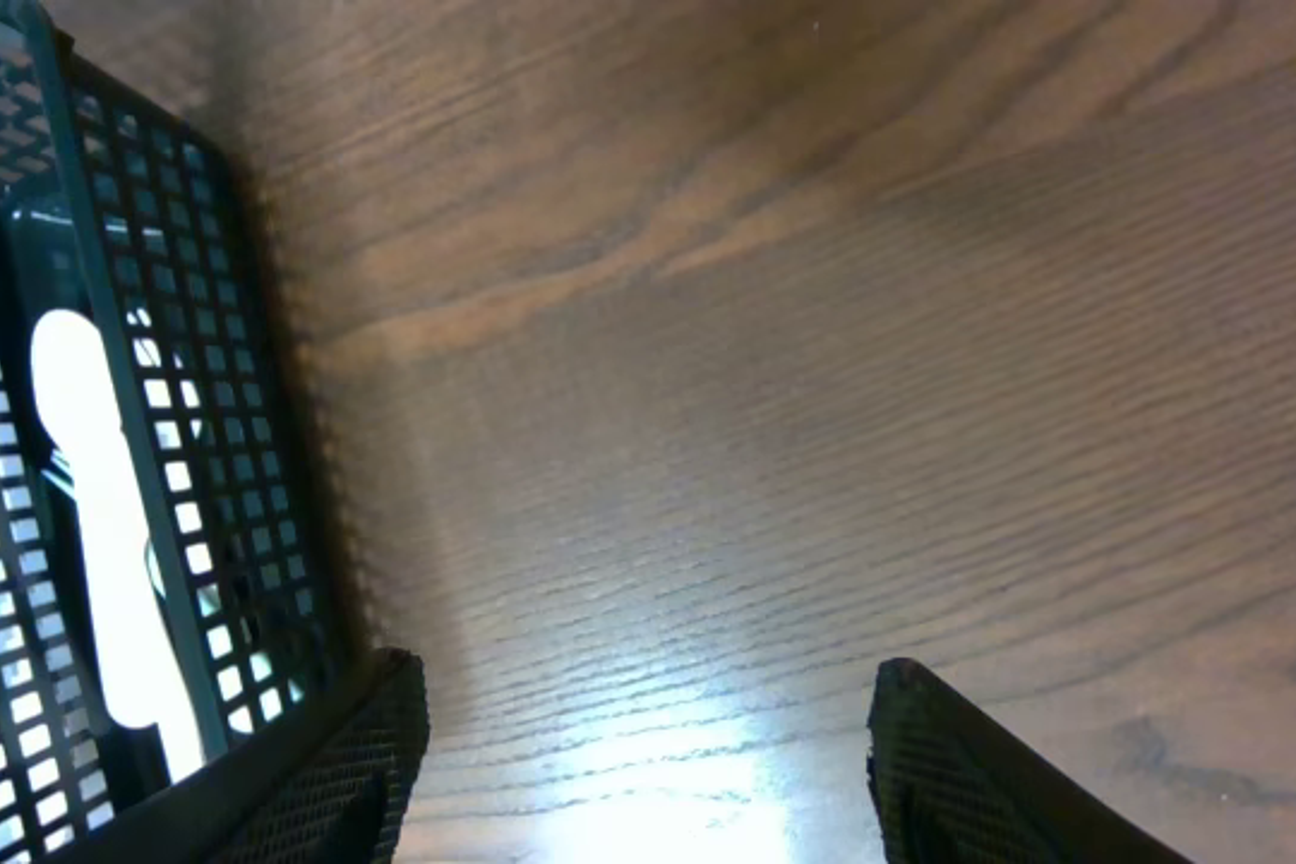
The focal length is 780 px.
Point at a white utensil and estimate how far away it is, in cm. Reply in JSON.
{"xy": [99, 529], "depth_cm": 28.9}
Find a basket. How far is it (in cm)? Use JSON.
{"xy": [243, 337], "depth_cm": 26.8}
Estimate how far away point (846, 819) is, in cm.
26.0
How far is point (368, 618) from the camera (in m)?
0.289
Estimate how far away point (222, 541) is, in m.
0.228
